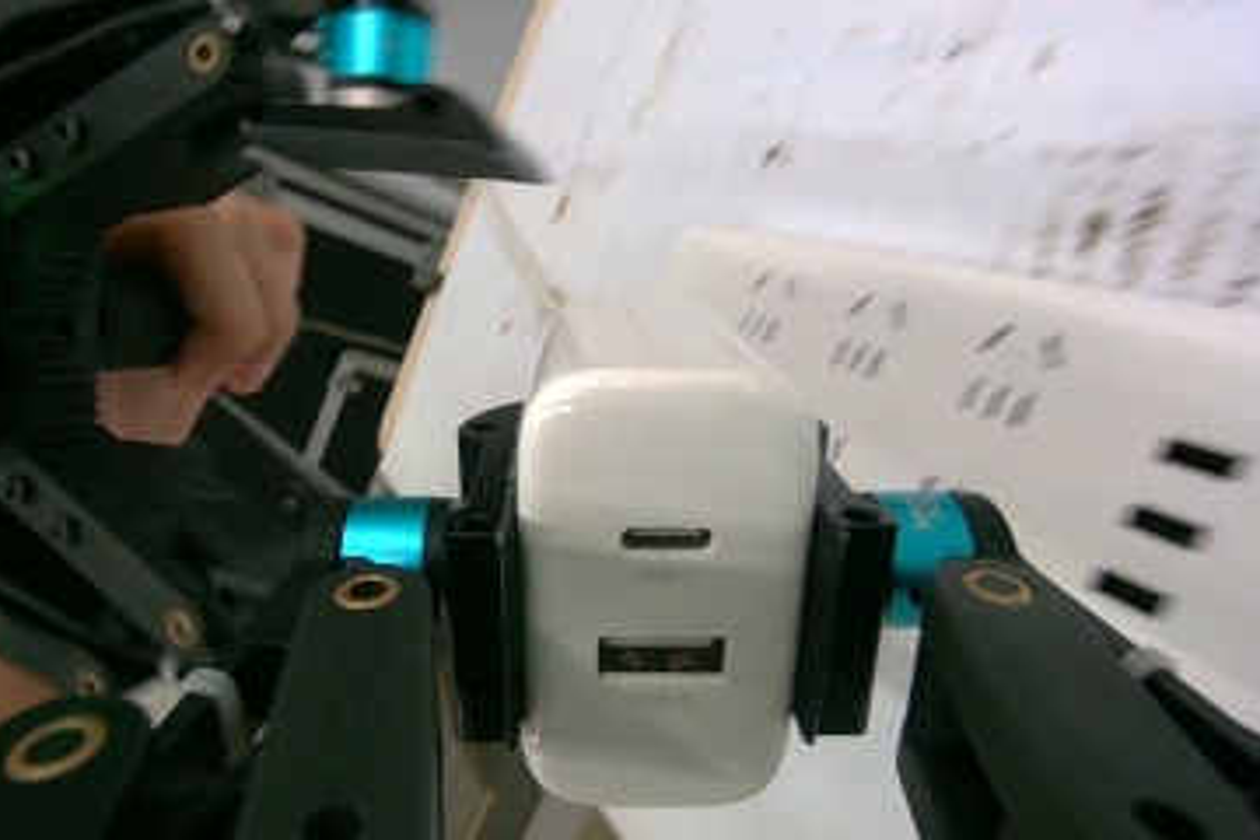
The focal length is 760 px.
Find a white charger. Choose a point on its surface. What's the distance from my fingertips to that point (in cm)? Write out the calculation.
Where the fingertips would meet: at (615, 463), depth ≈ 11.2 cm
White charger: at (666, 586), depth ≈ 8.1 cm
Forward = object depth - fingertip depth = 8.1 - 11.2 = -3.1 cm
Right of the fingertips ≈ 0.3 cm
Down from the fingertips ≈ 1.1 cm
Straight-line distance = √(forward² + right² + down²) = √((-3.1)² + 0.3² + 1.1²) = 3.3 cm
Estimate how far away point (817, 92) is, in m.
0.29
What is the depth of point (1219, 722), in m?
0.06
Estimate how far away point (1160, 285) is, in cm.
17.7
